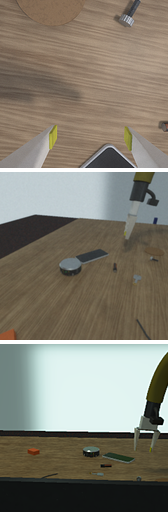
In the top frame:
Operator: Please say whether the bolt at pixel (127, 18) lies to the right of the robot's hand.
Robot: yes
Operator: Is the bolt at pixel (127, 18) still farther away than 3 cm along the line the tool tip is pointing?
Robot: yes
